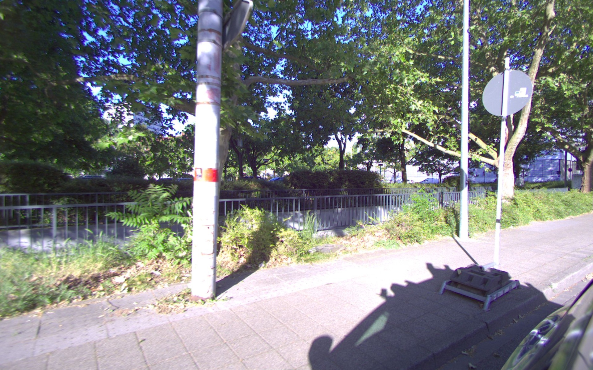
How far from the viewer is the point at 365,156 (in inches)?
1422

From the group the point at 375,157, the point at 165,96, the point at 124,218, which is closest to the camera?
the point at 124,218

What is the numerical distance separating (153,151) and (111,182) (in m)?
2.58

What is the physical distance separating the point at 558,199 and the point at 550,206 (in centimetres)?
184

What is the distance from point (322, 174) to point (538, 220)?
8130 millimetres

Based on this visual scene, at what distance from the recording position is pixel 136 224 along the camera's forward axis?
4377 mm

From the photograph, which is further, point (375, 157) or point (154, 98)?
point (375, 157)

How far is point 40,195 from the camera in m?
8.72

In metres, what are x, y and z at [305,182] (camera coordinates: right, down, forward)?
(0.58, 0.02, 13.88)

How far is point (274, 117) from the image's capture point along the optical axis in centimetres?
1216

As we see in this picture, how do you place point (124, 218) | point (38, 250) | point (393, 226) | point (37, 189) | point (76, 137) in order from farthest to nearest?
1. point (76, 137)
2. point (37, 189)
3. point (38, 250)
4. point (393, 226)
5. point (124, 218)

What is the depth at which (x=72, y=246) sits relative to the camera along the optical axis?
8340 mm

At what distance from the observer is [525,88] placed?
13.2 feet

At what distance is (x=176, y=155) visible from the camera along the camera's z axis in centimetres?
5376

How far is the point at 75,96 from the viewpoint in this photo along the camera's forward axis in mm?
8454

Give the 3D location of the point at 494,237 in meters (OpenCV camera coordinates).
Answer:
(4.84, 1.30, 7.36)

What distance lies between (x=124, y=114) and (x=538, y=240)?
39.8ft

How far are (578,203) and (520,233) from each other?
27.0 feet

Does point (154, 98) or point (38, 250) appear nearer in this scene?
point (154, 98)

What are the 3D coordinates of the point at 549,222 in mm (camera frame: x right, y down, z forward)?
(8507, 1316, 10160)

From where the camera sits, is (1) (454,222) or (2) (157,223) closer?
(2) (157,223)

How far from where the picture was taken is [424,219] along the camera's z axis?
25.9 ft

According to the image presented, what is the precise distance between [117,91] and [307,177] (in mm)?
9674
